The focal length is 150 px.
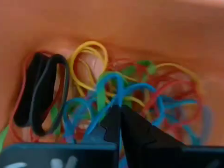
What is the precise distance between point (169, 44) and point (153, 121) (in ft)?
0.196

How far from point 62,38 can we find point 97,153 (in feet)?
0.357

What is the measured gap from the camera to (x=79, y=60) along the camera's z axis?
12.5 cm

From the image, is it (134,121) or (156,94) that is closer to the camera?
(134,121)

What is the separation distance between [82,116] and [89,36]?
6.5 cm

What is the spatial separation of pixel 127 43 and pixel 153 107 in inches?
2.13

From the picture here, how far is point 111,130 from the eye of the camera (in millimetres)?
68

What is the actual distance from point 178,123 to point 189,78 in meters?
0.036

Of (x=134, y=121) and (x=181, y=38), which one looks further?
(x=181, y=38)

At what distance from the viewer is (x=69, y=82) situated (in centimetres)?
12.5

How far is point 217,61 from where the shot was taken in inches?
4.63

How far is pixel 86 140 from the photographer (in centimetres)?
5.9

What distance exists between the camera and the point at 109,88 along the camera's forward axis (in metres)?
0.121

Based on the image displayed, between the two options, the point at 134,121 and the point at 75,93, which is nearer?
the point at 134,121

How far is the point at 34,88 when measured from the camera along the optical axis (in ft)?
0.359

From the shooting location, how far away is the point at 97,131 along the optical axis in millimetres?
66

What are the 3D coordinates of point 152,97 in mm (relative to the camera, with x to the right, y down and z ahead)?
(30, 10, 117)

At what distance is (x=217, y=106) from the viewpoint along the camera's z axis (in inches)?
4.70

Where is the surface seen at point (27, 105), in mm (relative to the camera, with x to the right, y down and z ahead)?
(-66, 16, 112)

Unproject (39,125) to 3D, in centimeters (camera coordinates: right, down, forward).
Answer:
(-5.6, 3.1, 11.2)

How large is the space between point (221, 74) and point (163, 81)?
0.042 m
